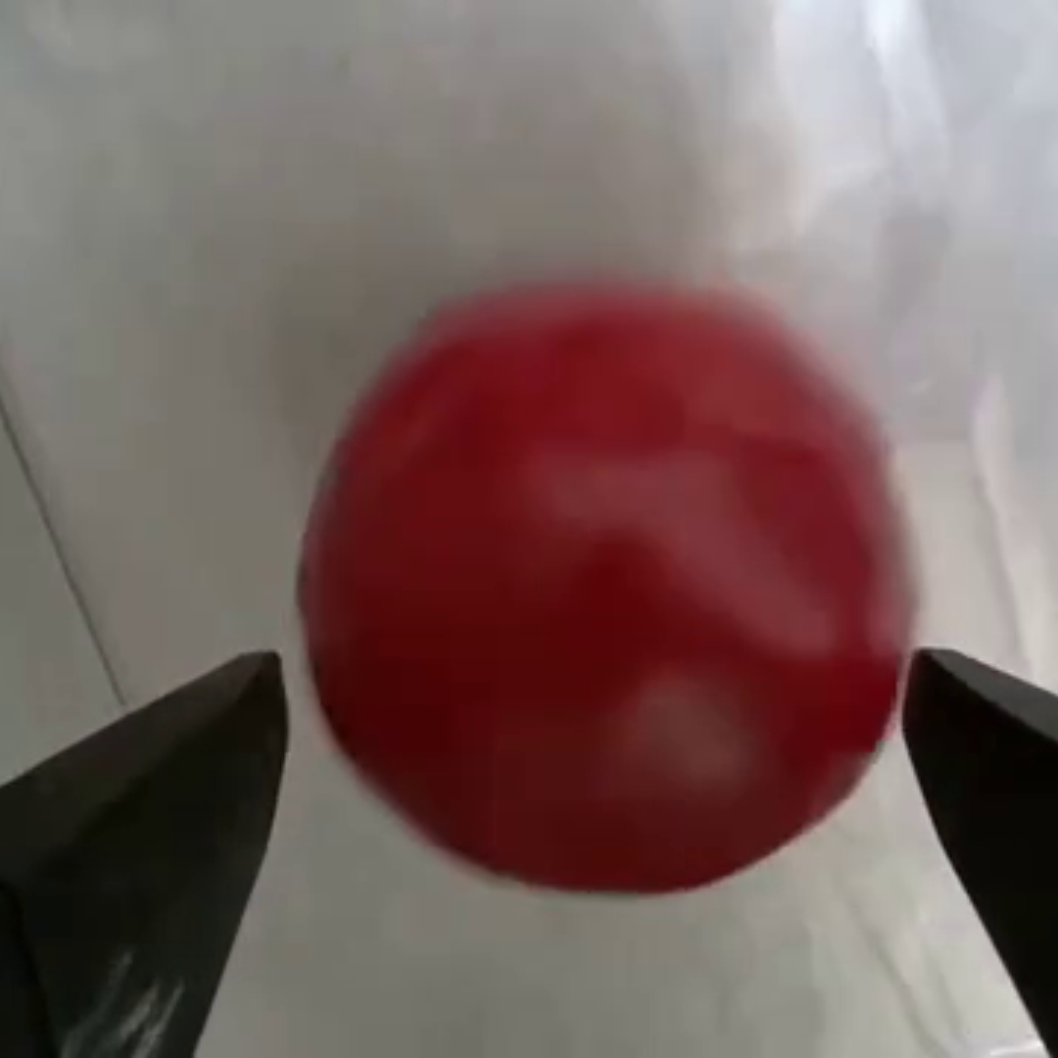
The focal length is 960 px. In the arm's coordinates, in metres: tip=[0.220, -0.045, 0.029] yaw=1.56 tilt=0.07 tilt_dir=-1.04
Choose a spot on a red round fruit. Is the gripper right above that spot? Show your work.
Red round fruit: pixel (601, 583)
Spot straight below the gripper: (600, 698)
Offset right in the picture ≈ -0.001 m
Offset up in the picture ≈ 0.019 m
Picture right, in the arm's axes = (cos(yaw), sin(yaw)) = (cos(1.56), sin(1.56)) = (0.011, 1.000)
Picture up, in the arm's axes = (-sin(yaw), cos(yaw)) = (-1.000, 0.011)
Move = offset right · picture right + offset up · picture up = -0.001 · (0.011, 1.000) + 0.019 · (-1.000, 0.011) = (-0.019, -0.001) m
New position = tip + move = (0.220, -0.045) + (-0.019, -0.001) = (0.201, -0.046) m
Distance to move = √((-0.019)² + (-0.001)²) = 0.019 m
Lined up (within 0.02 m)? 0.019 < 0.02, so yes
